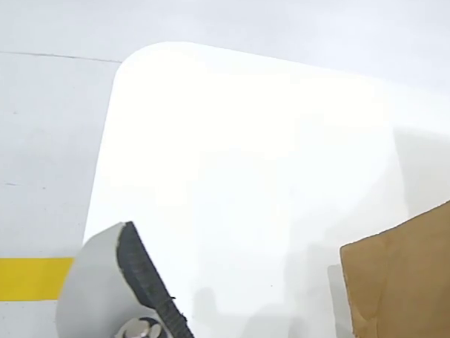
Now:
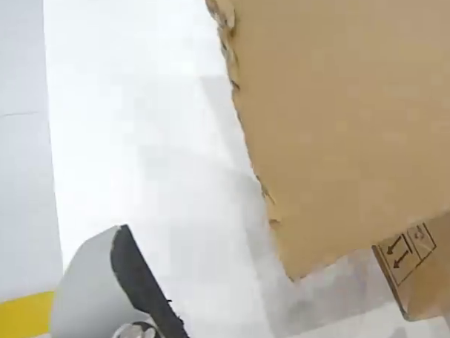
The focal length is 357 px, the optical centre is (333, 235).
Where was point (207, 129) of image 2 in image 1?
out of view
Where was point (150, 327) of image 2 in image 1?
on the gripper
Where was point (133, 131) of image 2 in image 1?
out of view
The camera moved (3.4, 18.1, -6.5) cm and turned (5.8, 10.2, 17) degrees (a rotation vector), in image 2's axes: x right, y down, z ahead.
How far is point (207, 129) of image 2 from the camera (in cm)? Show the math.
Match in image 1: out of view, so can't triangulate
Depth ≈ 25.5 cm
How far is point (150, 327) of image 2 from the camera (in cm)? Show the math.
Match in image 1: it moves with the camera, so can't triangulate
Depth ≈ 7.8 cm
